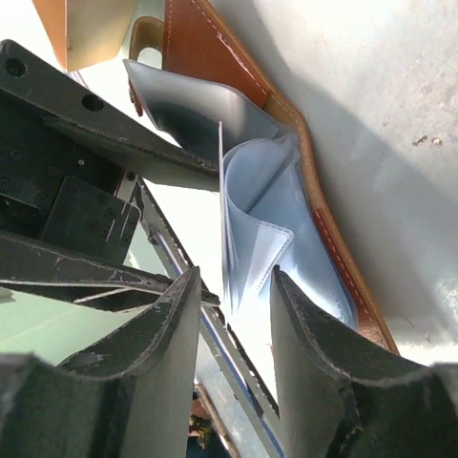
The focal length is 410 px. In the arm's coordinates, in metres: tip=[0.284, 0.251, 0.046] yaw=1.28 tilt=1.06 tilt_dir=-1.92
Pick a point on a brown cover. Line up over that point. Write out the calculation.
Brown cover: pixel (206, 54)
Where the gripper would land: (235, 275)
Offset right in the picture ≈ -0.066 m
Offset up in the picture ≈ 0.049 m
Picture right, in the arm's axes = (cos(yaw), sin(yaw)) = (cos(1.28), sin(1.28)) = (0.287, 0.958)
Picture up, in the arm's axes = (-sin(yaw), cos(yaw)) = (-0.958, 0.287)
Move = offset right × picture right + offset up × picture up = -0.066 × (0.287, 0.958) + 0.049 × (-0.958, 0.287) = (-0.066, -0.049) m
New position = tip + move = (0.284, 0.251) + (-0.066, -0.049) = (0.218, 0.202) m
Length of the move = √((-0.066)² + (-0.049)²) = 0.082 m
Lined up already (within 0.02 m)? 0.082 ≥ 0.02, so no
